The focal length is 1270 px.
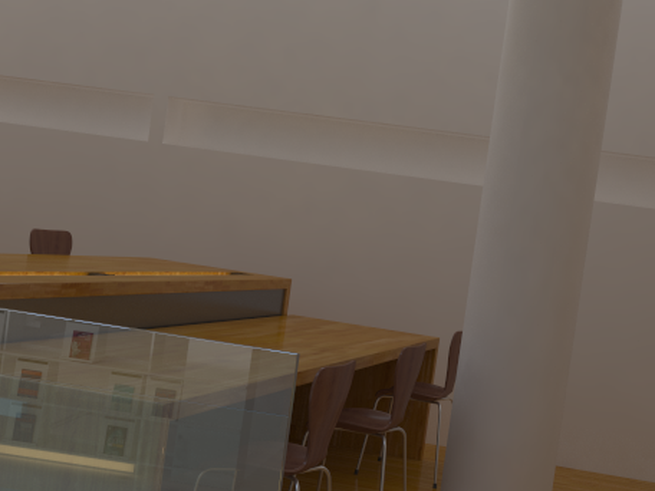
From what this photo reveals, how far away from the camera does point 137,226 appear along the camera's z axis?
7171 millimetres

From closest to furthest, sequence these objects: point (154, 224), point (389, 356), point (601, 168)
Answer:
point (389, 356)
point (601, 168)
point (154, 224)

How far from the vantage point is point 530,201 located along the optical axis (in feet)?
15.2

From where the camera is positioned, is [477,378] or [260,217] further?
[260,217]

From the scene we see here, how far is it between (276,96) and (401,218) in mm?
955

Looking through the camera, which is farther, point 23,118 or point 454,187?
point 23,118

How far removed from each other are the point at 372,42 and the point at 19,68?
204cm

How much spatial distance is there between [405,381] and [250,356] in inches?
61.9

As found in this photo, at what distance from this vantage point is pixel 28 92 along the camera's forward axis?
7.62 metres

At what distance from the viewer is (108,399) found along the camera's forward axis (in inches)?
123

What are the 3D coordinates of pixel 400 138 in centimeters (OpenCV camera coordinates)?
(40, -58, 697)

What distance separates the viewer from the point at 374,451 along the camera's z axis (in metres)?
6.21

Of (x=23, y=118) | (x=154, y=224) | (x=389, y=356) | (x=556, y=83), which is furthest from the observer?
(x=23, y=118)

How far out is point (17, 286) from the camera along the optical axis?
3924 millimetres

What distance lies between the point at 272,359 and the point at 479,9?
401 centimetres

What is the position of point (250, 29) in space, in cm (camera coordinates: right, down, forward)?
(-41, -116, 700)

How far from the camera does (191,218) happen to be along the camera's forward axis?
23.2ft

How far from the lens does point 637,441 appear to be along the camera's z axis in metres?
6.34

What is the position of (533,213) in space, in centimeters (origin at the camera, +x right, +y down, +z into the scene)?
(76, -12, 463)

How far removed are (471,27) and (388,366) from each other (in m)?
1.84

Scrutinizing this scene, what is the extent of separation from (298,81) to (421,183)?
2.87ft

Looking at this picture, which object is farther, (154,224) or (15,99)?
(15,99)

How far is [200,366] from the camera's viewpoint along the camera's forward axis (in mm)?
3079
